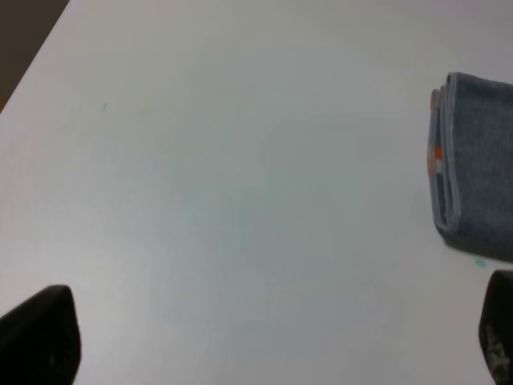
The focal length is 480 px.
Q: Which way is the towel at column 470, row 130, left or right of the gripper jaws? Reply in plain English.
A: The towel at column 470, row 130? right.
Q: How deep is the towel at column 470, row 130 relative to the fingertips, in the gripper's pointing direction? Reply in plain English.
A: Close to 12.3 in.
